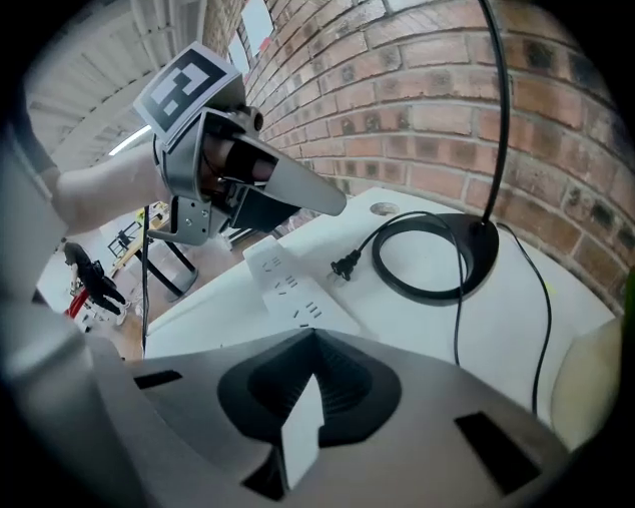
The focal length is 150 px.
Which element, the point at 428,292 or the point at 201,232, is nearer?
the point at 201,232

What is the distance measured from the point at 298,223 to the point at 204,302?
0.822 metres

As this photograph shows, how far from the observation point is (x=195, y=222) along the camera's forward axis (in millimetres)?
97

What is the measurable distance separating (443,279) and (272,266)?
0.201m

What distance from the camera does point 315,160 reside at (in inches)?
19.26

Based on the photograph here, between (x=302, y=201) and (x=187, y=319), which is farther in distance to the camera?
(x=187, y=319)

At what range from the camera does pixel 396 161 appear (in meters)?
0.278

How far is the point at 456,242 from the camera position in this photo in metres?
0.162

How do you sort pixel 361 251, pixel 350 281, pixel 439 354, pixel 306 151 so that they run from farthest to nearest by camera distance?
pixel 306 151 > pixel 361 251 > pixel 350 281 > pixel 439 354

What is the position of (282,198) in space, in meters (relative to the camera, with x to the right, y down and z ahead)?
(-0.024, -0.039, 0.102)

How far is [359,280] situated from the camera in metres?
0.173

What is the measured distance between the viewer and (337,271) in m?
0.179

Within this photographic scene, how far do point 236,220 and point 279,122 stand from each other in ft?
2.094

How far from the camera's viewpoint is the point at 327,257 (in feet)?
0.703

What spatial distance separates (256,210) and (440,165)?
319 millimetres

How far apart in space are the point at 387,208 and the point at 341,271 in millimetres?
180

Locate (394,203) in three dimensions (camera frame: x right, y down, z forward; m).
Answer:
(0.157, -0.102, 0.281)

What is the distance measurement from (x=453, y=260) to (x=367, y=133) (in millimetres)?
322

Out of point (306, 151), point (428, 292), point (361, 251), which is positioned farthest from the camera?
point (306, 151)

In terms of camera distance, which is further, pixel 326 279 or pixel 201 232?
pixel 326 279

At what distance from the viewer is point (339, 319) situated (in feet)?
0.381

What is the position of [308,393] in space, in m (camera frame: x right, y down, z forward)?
(-0.007, 0.113, 0.097)

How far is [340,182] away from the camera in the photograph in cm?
46.1
